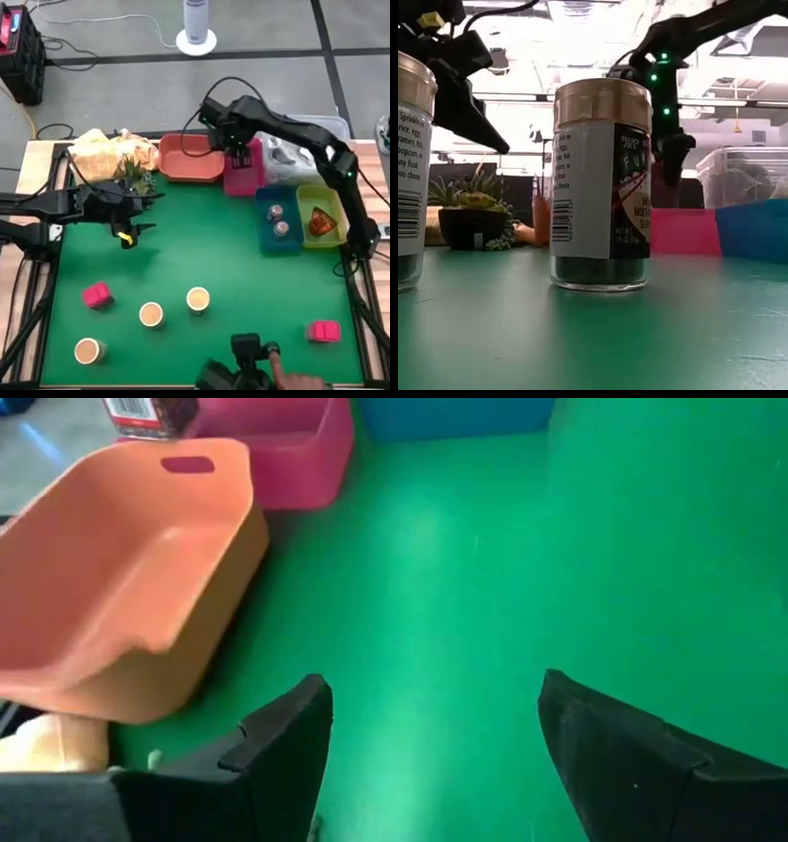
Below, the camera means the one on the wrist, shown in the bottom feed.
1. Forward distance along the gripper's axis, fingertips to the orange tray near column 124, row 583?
224 mm
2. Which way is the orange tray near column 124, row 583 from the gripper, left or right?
left
